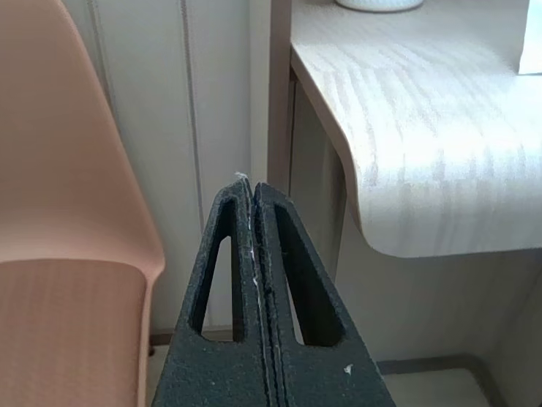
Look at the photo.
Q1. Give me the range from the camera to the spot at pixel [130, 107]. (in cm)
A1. 63.9 cm

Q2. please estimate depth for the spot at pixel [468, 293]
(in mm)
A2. 819 mm

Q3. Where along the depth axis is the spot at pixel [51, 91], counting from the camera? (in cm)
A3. 50.2 cm

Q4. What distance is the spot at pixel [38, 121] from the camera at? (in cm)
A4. 51.4 cm

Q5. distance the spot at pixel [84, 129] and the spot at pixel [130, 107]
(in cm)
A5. 13.3 cm

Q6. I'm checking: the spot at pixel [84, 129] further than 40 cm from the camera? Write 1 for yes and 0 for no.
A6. 1

